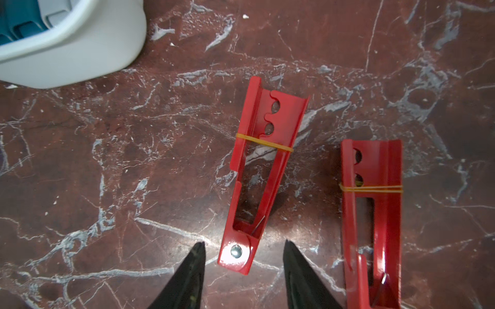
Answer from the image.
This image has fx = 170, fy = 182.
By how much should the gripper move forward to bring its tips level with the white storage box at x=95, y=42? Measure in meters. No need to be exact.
0.08 meters
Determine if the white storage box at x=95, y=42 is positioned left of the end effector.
yes
